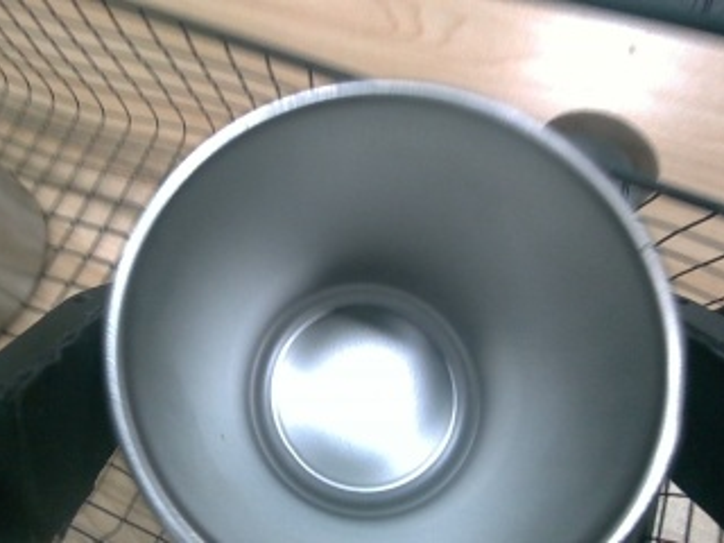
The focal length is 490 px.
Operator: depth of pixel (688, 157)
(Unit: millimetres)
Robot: About 214 mm.
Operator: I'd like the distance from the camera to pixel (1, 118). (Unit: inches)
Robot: About 8.2 in.
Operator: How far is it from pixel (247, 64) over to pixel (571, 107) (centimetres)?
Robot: About 14.7 cm.
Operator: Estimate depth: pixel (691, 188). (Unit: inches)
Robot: About 8.2 in.
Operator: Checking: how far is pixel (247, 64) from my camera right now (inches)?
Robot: About 8.9 in.
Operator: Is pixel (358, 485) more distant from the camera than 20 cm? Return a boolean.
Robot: False
